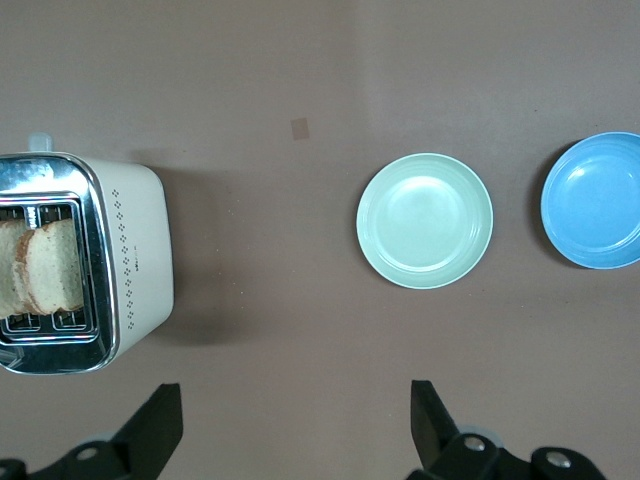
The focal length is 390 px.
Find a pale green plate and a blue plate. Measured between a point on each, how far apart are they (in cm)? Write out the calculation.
Pale green plate: pixel (424, 220), depth ~ 58.1 cm
Blue plate: pixel (594, 200), depth ~ 57.0 cm
Offset across the image ~ 25.2 cm
Depth offset = 58.1 - 57.0 = 1.1 cm
Straight-line distance = sqrt(offset across the image**2 + depth offset**2) = sqrt(25.2**2 + 1.1**2) = 25.2 cm
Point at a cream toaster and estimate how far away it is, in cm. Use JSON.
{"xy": [136, 251], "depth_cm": 47.8}
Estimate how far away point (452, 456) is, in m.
0.10
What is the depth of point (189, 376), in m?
0.63
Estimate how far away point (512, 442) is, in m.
0.63
